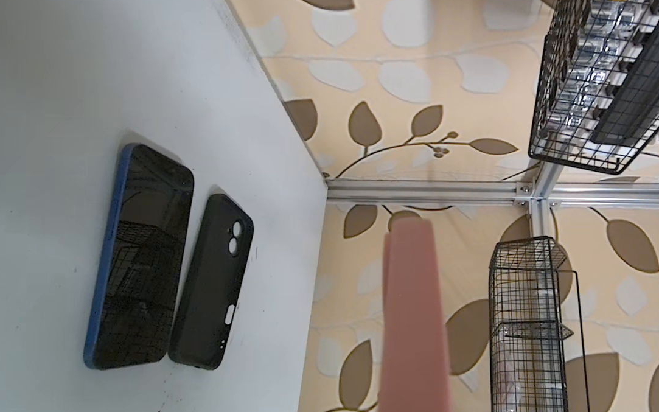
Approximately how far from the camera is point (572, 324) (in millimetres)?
627

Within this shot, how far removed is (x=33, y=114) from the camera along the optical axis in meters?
0.270

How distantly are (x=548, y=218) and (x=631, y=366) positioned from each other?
276 millimetres

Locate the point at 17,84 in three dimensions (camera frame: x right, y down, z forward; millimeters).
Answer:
(-162, -59, 263)

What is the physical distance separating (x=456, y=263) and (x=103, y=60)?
2.000ft

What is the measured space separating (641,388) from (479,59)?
559 millimetres

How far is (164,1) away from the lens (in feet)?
1.228

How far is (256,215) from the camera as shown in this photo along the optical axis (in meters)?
0.516

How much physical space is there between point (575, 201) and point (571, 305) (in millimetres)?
191

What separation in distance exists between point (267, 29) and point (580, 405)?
0.687m

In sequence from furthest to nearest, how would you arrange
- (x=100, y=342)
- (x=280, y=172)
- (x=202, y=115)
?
(x=280, y=172)
(x=202, y=115)
(x=100, y=342)

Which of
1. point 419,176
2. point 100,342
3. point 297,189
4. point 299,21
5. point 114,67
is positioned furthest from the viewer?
point 419,176

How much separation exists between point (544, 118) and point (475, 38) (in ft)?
0.611

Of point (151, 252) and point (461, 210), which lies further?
point (461, 210)

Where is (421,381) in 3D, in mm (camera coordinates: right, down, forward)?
(16, 28, 67)

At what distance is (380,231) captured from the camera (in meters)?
0.811

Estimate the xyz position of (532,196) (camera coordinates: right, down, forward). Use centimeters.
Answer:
(38.5, -1.7, 71.3)

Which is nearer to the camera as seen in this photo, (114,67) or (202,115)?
(114,67)

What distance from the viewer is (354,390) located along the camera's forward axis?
27.56 inches

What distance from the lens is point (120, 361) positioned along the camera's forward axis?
1.034 feet

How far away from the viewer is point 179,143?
0.389m

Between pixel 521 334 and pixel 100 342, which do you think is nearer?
pixel 100 342

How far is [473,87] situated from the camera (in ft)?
1.789
